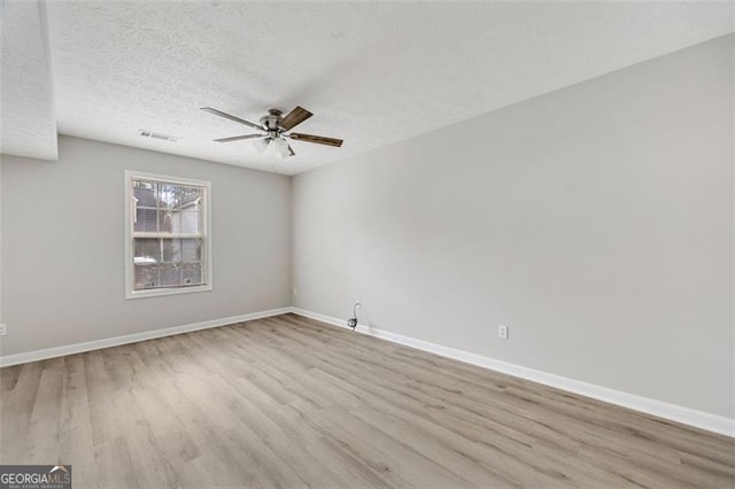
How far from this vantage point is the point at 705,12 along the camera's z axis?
1864 millimetres

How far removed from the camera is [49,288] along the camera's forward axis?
3621mm

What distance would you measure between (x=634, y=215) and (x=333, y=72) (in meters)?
2.65

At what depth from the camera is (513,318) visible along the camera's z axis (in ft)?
10.0

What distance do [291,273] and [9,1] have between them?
192 inches

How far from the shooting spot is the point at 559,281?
2.78m

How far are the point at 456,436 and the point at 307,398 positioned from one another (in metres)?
1.25

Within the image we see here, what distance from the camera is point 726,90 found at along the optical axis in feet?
6.85

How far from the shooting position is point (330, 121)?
134 inches

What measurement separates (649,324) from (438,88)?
2.56 m

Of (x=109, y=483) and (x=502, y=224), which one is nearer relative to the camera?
(x=109, y=483)

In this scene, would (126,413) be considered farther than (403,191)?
No

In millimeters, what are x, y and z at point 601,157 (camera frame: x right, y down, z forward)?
(1963, -728, 2562)

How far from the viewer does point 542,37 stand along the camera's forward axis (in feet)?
6.76

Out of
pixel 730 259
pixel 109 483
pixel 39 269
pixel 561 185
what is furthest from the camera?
pixel 39 269

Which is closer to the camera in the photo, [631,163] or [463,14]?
[463,14]

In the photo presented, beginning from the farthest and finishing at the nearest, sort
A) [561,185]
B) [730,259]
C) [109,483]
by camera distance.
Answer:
1. [561,185]
2. [730,259]
3. [109,483]

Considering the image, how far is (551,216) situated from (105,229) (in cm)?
526

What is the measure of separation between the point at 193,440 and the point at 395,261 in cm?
283

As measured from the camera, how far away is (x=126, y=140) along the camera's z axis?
12.8 feet

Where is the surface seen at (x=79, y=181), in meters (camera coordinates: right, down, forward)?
(-3.58, -0.78, 3.80)

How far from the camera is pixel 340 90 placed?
274 centimetres

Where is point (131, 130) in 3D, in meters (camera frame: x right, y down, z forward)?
(-2.74, -1.32, 3.54)
